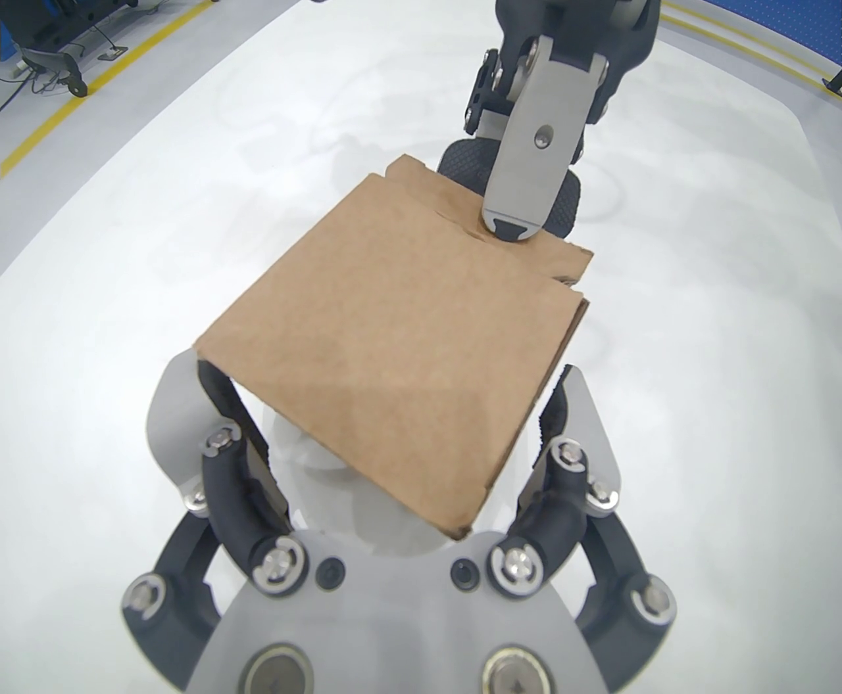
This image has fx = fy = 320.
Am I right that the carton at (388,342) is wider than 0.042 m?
Yes

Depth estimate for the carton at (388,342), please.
Around 3.5 in

